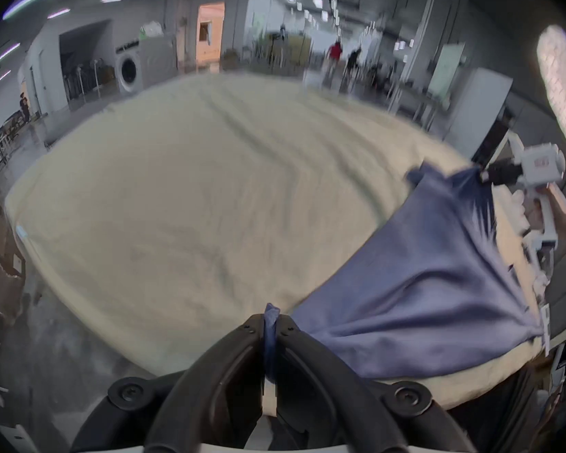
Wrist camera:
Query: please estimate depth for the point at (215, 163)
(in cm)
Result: Approximately 26.0 cm.
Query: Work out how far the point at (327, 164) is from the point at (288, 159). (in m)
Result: Approximately 0.067 m.
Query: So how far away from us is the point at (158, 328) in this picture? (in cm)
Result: Approximately 12.2 cm.
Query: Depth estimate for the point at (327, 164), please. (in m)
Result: Approximately 0.307 m.
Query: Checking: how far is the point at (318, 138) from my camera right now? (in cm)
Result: Approximately 36.4 cm.
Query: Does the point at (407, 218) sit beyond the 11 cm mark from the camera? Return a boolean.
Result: True
